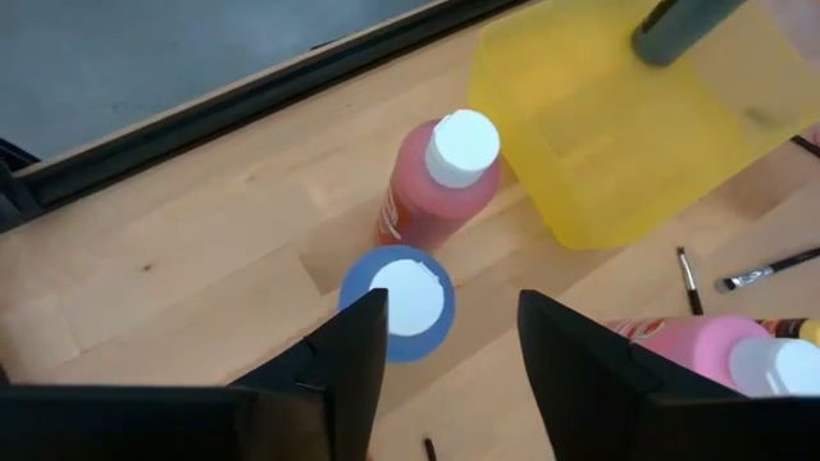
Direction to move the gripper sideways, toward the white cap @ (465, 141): right.
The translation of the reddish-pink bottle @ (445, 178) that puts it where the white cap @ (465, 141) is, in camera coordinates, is 7 mm right, 14 mm up and 11 mm back.
